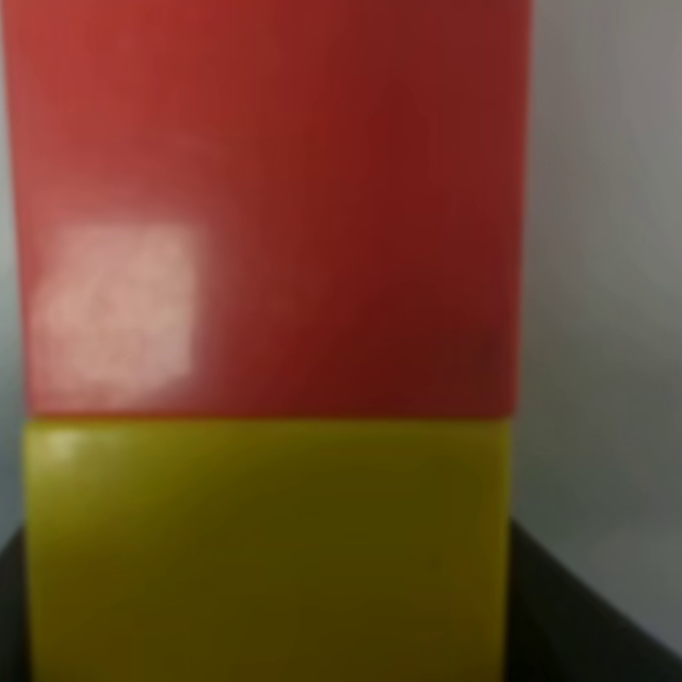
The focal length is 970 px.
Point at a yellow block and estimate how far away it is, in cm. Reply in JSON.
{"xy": [263, 553], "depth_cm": 9.2}
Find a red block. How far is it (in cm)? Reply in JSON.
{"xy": [263, 148], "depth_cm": 8.7}
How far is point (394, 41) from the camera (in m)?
0.085
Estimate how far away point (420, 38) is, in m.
0.085
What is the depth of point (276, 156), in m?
0.087
